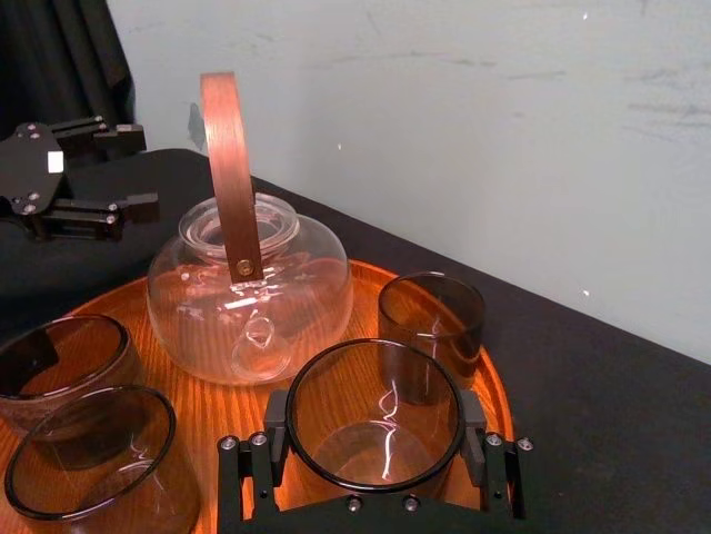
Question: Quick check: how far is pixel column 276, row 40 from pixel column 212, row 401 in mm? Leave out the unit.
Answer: 425

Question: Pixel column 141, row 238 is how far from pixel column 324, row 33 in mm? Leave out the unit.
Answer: 300

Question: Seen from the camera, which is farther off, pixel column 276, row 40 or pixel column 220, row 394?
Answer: pixel column 276, row 40

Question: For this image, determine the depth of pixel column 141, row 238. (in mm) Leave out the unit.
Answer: 491

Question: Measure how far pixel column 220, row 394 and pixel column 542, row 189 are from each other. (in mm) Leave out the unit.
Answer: 290

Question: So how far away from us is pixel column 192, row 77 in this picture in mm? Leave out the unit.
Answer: 686

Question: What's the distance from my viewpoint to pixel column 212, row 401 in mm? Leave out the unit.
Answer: 283

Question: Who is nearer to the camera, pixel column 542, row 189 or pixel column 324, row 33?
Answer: pixel column 542, row 189

